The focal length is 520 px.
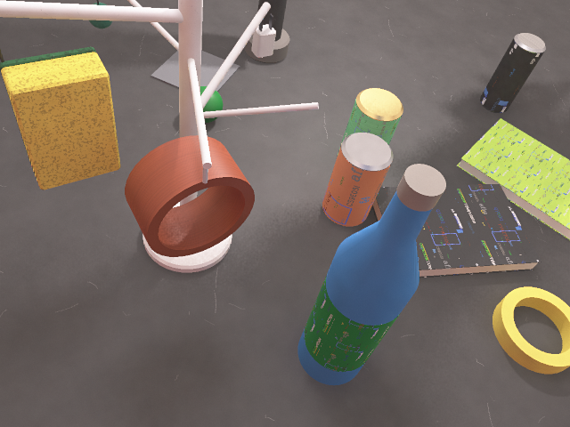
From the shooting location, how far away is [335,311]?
46.3 centimetres

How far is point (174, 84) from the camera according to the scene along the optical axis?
2.740ft

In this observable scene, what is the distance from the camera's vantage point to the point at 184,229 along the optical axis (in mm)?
452

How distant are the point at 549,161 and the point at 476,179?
13.5cm

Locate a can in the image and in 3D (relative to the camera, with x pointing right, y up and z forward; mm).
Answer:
[356, 178], at (88, 43, 632)

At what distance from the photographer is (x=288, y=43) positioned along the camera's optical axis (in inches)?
35.65

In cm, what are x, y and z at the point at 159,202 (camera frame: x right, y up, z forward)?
(-9.2, 0.8, 37.8)

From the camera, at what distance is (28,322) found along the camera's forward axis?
0.56 m

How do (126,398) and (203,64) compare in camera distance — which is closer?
(126,398)

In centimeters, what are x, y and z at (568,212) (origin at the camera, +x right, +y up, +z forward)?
(42.5, 0.2, 77.2)

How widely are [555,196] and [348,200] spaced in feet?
1.16

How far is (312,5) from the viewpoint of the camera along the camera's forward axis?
1.06 meters

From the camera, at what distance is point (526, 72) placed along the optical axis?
33.61 inches

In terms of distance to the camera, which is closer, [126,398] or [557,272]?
[126,398]

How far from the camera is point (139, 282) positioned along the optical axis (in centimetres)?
61.1

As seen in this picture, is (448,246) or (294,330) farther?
(448,246)

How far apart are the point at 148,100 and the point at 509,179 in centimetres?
57.5

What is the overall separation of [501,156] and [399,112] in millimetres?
243
